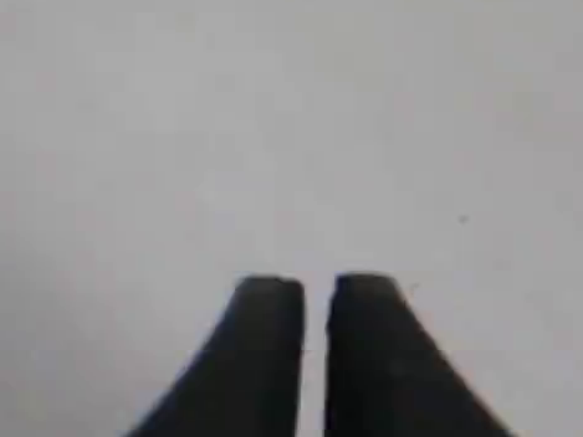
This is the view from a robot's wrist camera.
the point at (201, 365) camera distance: 0.096 m
lens-to-point at (225, 1) distance: 0.365 m
the point at (91, 226) depth (from camera): 0.354 m
